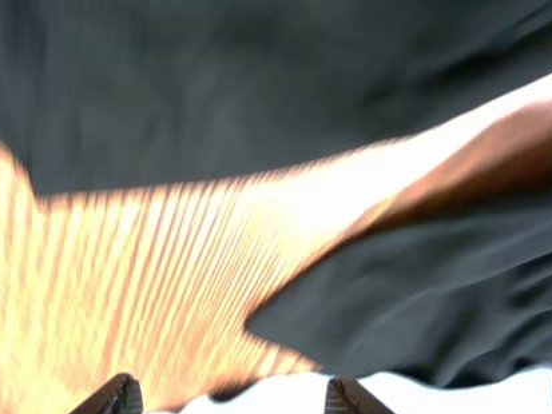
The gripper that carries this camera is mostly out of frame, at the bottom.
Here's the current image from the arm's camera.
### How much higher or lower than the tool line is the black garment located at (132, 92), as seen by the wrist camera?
up by 2.1 inches

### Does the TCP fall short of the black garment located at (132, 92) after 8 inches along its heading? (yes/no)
no

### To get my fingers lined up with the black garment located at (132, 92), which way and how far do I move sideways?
left by 1.5 inches

